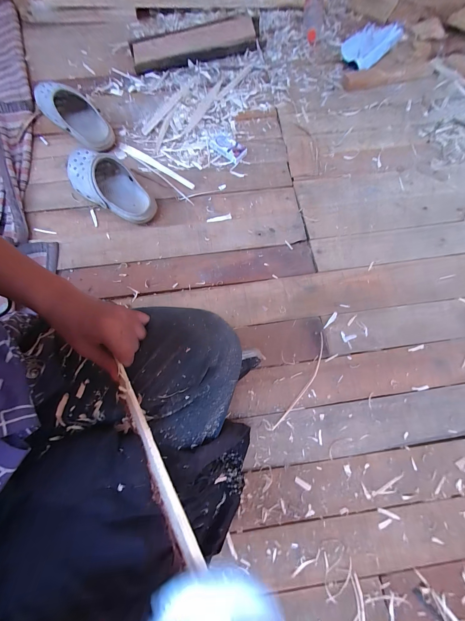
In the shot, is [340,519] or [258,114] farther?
[258,114]

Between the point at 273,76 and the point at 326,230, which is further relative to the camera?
the point at 273,76

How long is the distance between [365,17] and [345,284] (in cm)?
95.1

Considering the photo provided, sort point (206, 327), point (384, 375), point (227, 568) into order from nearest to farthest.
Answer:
point (206, 327) < point (227, 568) < point (384, 375)

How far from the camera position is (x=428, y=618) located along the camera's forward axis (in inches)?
15.98

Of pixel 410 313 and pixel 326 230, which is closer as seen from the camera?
pixel 410 313

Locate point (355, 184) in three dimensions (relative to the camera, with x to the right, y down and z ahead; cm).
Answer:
(33.5, -34.4, 69.2)

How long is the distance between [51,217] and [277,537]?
2.837ft

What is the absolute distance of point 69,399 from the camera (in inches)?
13.11

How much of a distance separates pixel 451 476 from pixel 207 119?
1.033m

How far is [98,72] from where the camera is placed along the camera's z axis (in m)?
0.819

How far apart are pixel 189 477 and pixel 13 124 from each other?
100.5 centimetres

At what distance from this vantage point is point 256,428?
1.619ft

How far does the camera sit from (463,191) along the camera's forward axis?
2.224ft

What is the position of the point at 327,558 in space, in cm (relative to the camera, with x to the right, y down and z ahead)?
(16.1, 42.1, 43.1)

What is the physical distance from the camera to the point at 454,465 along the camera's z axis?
0.478 m

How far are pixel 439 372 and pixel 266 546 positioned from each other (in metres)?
0.477

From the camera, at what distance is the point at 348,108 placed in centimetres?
76.6

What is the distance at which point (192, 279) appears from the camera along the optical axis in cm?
60.0

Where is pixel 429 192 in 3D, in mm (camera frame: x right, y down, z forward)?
(525, -315, 677)

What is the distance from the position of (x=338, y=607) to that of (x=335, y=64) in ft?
4.396

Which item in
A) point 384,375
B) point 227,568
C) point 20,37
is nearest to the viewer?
point 227,568

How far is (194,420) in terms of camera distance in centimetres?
32.6
